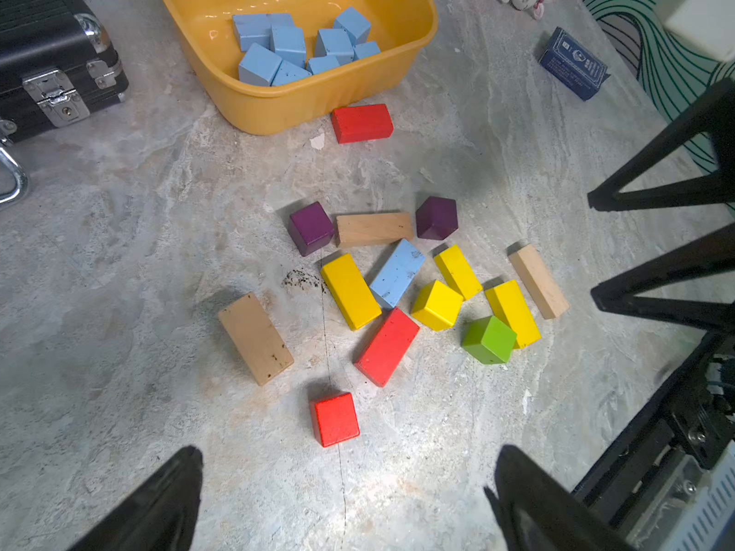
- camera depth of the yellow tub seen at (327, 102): 30 cm
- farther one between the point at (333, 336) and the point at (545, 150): The point at (545, 150)
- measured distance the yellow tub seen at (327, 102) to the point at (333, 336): 21 cm
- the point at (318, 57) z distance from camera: 33 cm
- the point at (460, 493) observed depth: 27 cm
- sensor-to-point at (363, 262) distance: 30 cm
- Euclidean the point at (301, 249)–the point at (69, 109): 20 cm
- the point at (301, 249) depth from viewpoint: 27 cm
